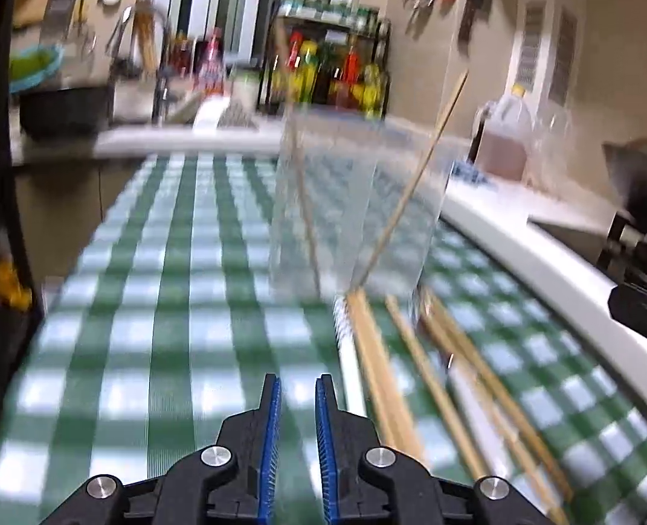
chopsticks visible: Yes.
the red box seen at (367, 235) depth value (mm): Not in view.
